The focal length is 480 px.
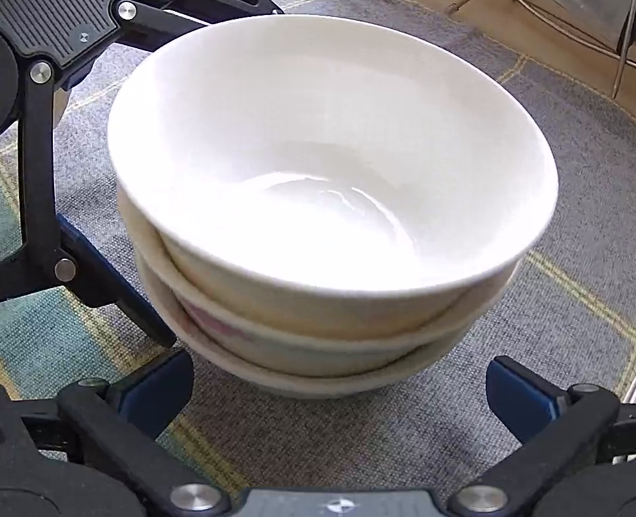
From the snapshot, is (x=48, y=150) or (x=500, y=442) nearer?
(x=48, y=150)

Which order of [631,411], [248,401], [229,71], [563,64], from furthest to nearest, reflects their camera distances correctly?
[563,64] → [248,401] → [229,71] → [631,411]

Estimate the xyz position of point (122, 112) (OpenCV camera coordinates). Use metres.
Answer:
(-0.046, -0.034, 0.104)

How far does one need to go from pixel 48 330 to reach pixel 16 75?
0.098 meters

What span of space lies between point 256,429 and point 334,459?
28 millimetres

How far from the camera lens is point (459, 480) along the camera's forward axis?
15.1 centimetres

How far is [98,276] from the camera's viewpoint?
147 millimetres

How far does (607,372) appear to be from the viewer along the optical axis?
0.579 ft

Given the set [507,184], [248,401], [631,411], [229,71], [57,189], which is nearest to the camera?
[631,411]

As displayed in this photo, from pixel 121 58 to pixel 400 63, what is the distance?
206mm

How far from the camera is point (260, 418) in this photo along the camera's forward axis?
0.160 meters

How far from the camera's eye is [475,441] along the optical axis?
15.9cm

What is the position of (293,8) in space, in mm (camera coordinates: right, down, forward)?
(-19, -180, 316)

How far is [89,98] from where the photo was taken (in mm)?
247

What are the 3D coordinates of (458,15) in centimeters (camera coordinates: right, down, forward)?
(10.8, -18.9, 33.2)

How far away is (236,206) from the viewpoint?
0.490 ft

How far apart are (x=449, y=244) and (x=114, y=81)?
0.223 metres

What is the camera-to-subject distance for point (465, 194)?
13.6 centimetres

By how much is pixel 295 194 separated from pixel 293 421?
0.253ft

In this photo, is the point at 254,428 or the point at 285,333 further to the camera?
the point at 254,428

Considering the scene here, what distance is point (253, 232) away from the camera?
14.6cm

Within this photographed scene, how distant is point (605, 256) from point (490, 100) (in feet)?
0.449

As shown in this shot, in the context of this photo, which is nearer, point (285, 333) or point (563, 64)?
point (285, 333)
